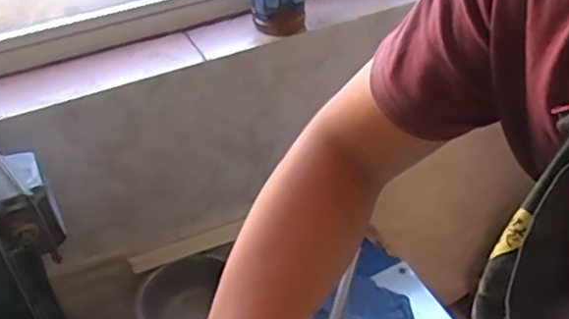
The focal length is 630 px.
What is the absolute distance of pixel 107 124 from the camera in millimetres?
939

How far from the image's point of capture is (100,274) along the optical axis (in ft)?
3.553

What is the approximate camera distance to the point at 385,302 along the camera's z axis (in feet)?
3.445

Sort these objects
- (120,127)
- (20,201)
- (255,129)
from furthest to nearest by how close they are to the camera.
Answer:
(255,129)
(120,127)
(20,201)

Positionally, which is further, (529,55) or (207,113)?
(207,113)

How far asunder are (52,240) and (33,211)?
0.048m

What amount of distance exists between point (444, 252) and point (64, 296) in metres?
0.835

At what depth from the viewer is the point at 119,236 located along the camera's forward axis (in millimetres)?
1046

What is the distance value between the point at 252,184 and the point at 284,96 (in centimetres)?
16.8

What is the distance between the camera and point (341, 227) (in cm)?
46.2

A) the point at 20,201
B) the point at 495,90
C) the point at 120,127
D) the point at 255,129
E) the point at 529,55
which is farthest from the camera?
the point at 255,129

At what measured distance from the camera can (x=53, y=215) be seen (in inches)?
28.91

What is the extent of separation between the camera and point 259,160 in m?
1.081

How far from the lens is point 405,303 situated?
104.9 cm

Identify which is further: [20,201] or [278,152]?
[278,152]

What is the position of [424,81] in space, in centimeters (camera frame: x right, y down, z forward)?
(8.6, -4.8, 38.1)

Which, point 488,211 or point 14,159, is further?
point 488,211

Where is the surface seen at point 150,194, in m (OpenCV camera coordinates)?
(-0.218, 0.058, 1.037)

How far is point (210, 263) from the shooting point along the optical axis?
42.33 inches

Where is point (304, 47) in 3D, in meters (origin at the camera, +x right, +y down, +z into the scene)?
(0.032, -0.181, 1.002)

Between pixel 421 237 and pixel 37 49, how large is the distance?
35.61 inches

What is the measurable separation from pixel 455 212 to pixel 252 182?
563 mm

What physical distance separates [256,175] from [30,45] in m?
0.409
